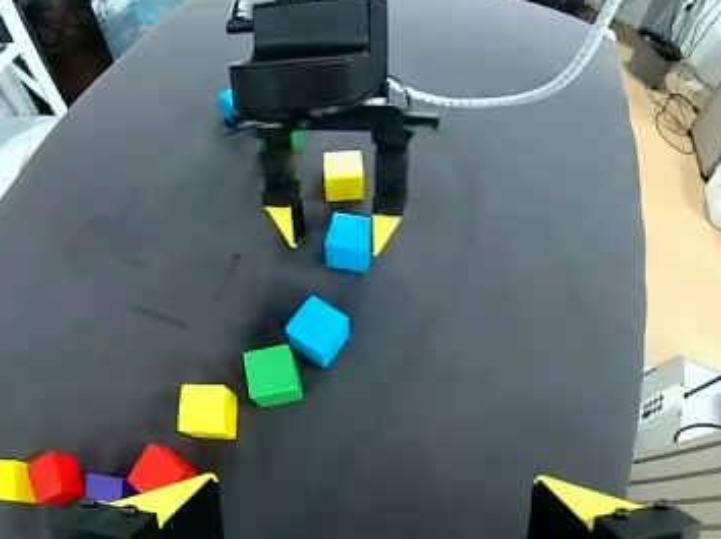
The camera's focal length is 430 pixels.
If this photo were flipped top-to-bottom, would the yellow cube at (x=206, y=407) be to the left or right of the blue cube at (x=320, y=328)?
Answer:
left
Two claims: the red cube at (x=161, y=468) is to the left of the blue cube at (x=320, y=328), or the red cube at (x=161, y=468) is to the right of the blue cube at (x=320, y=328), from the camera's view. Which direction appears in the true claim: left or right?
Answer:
left
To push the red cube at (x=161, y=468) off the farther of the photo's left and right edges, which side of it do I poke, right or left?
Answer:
left
